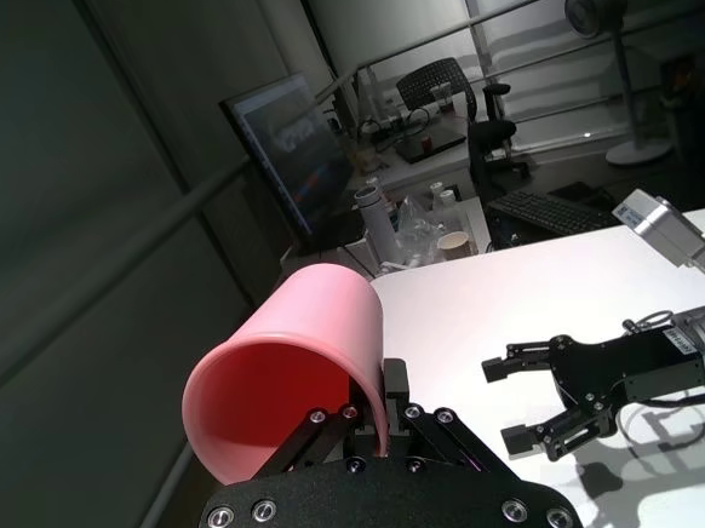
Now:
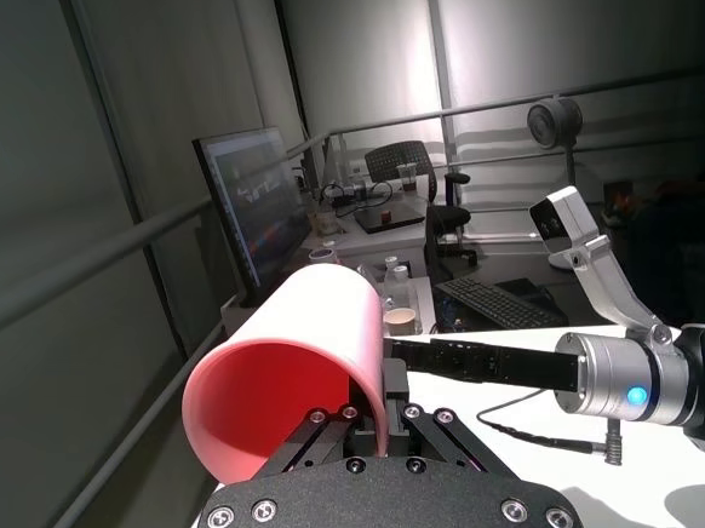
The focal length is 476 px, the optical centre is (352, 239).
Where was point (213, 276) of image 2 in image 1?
[267, 231]
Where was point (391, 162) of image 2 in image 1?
[425, 86]
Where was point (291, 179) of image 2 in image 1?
[325, 123]
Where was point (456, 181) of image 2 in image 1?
[495, 92]
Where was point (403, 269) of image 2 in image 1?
[450, 193]
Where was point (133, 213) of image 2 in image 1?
[179, 181]
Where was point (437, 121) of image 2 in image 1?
[467, 32]
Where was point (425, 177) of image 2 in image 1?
[462, 95]
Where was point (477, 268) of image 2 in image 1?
[530, 179]
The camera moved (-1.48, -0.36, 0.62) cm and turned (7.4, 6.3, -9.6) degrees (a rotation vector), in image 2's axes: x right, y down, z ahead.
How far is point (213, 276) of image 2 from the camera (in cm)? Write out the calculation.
Same point in image 1: (267, 231)
Lens distortion: small
With the camera's turn undone = (267, 231) rotated by (-7.4, -6.3, 9.6) degrees = (209, 274)
Shift in x = 209 - 213 = -4 px, too small to triangulate
Estimated depth: about 139.7 cm
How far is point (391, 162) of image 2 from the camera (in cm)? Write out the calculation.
Same point in image 1: (425, 86)
Lens distortion: small
With the camera's turn undone = (425, 86) rotated by (-7.4, -6.3, 9.6) degrees = (389, 162)
Shift in x = 389 - 391 = -2 px, too small to triangulate
Estimated depth: about 306.5 cm
